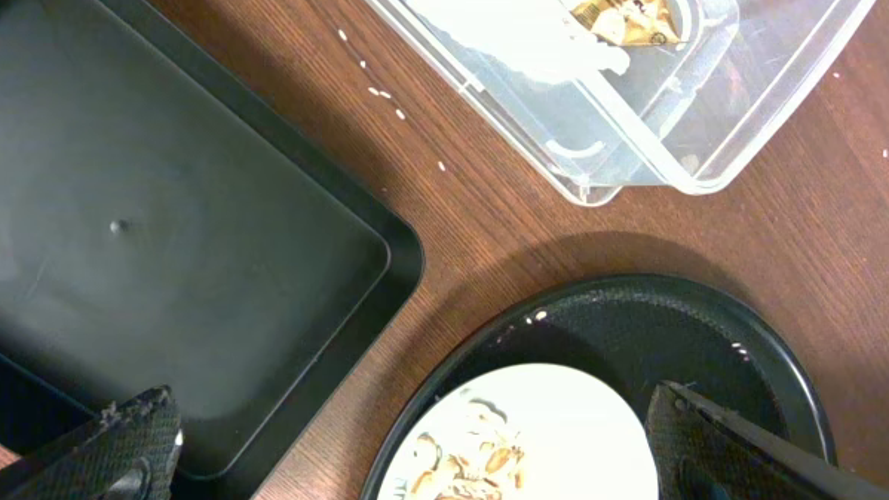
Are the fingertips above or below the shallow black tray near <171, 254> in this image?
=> below
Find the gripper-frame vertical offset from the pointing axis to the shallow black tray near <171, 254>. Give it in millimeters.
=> down: 46 millimetres
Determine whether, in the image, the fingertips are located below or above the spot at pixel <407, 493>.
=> above
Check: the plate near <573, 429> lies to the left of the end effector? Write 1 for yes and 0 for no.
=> 0
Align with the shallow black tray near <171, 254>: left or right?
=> left
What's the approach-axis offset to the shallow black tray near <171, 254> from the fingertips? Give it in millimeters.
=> roughly 153 millimetres
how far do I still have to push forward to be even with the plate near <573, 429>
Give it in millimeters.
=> roughly 153 millimetres
